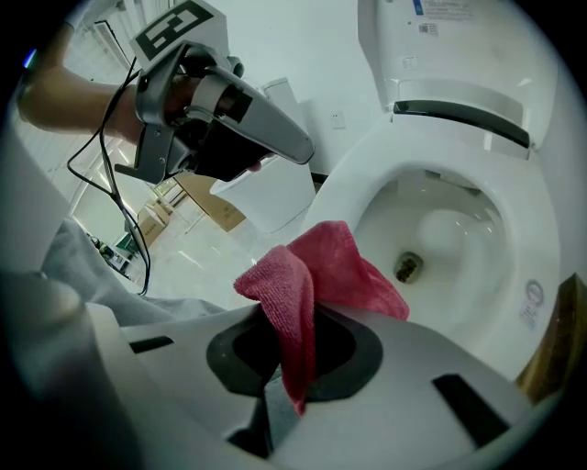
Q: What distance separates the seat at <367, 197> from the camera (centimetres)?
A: Around 18.4 cm
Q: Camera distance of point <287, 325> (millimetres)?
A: Around 69 mm
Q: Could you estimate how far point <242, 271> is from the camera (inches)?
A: Around 32.0 in
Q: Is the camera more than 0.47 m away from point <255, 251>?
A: Yep
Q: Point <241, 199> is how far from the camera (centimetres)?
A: Around 67.8 cm
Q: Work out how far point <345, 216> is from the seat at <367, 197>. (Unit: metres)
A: Around 0.050 m
